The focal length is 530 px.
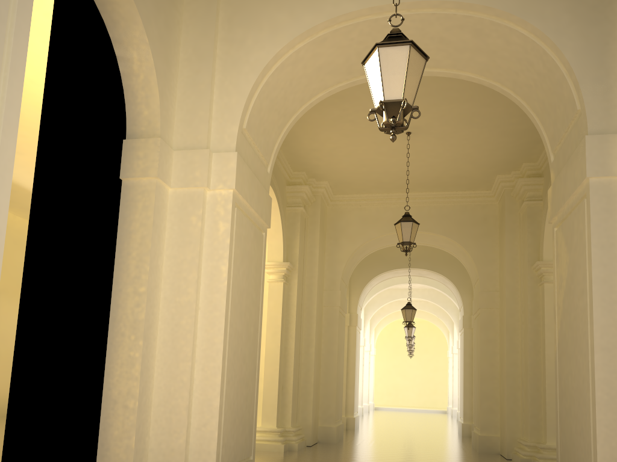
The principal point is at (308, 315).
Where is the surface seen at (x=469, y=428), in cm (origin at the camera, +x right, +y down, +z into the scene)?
(525, 371, 1720)

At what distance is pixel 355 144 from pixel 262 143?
16.5 feet

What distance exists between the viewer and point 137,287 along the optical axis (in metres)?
5.40

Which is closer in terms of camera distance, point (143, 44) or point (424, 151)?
point (143, 44)

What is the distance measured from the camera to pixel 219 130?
19.4ft

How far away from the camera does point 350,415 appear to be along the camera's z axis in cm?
1804

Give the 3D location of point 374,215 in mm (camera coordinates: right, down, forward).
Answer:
(1775, -2694, 14193)

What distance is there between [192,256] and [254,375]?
1819mm

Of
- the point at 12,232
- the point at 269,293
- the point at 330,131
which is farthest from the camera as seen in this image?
the point at 12,232

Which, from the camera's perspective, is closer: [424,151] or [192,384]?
[192,384]

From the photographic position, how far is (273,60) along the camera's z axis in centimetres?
597

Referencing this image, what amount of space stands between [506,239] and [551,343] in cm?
286

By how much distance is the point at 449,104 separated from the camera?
9.50 meters

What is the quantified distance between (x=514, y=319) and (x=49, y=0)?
1066 cm

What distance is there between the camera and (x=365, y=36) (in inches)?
245

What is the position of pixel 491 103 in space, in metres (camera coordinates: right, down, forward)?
(3.26, -3.78, 9.42)

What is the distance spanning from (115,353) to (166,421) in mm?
877

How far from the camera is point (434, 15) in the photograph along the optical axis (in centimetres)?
585

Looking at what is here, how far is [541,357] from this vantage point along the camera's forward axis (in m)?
11.2

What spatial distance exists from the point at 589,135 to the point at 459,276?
13.1 meters

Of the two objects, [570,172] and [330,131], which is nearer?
[570,172]

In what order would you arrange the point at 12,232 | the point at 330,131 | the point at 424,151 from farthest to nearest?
the point at 12,232
the point at 424,151
the point at 330,131

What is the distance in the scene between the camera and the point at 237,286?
19.6 feet
